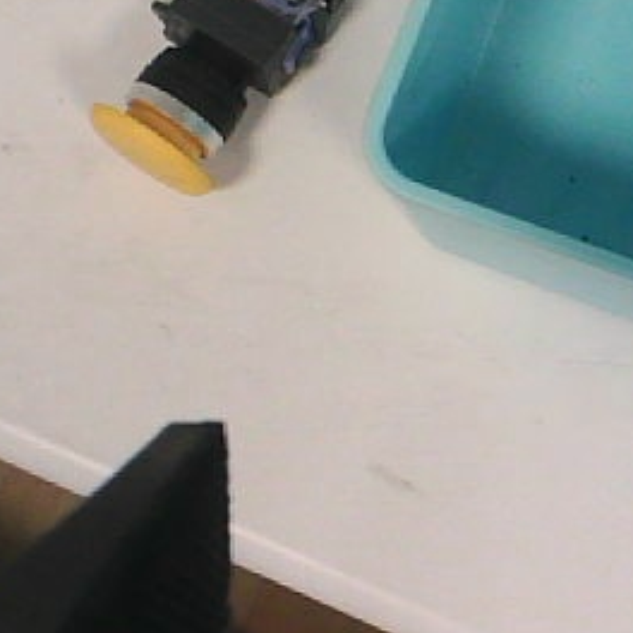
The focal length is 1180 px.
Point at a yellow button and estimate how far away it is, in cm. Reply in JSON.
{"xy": [118, 125], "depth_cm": 31.2}
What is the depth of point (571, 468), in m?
0.331
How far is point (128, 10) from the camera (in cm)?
35.0
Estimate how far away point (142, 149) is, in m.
0.317
